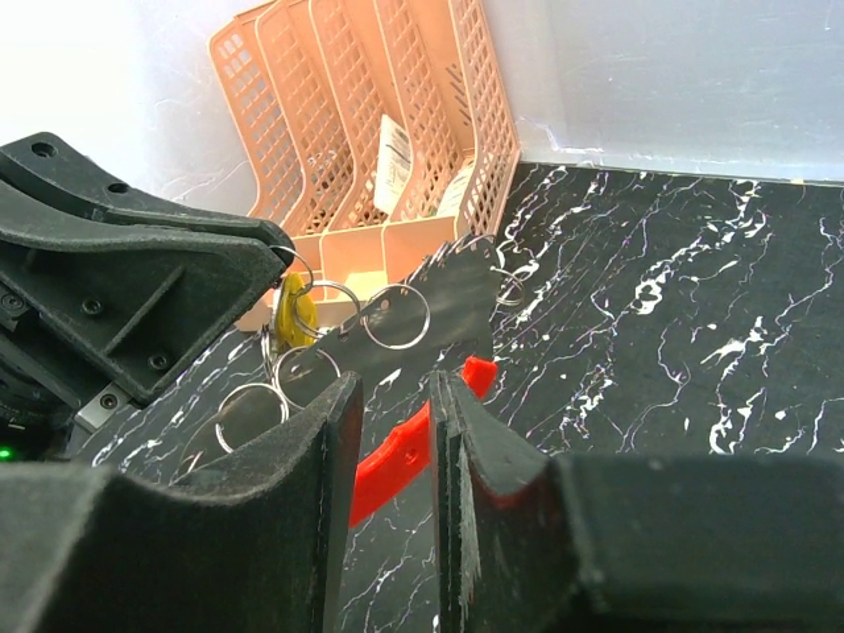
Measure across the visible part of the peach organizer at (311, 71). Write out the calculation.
Actual span ~ 34.3 cm
Edges: (253, 166), (507, 105)
Span in the image = sqrt((507 - 253)**2 + (166 - 105)**2) = 261 px
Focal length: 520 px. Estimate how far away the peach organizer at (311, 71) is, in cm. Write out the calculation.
Depth = focal length * actual span / span in the image = 520 * 34.3 / 261 = 68.3 cm
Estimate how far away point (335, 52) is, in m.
0.614
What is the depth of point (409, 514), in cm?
40.6
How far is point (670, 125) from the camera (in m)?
0.562
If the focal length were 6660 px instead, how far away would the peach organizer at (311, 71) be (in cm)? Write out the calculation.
Depth = focal length * actual span / span in the image = 6660 * 34.3 / 261 = 875.2 cm
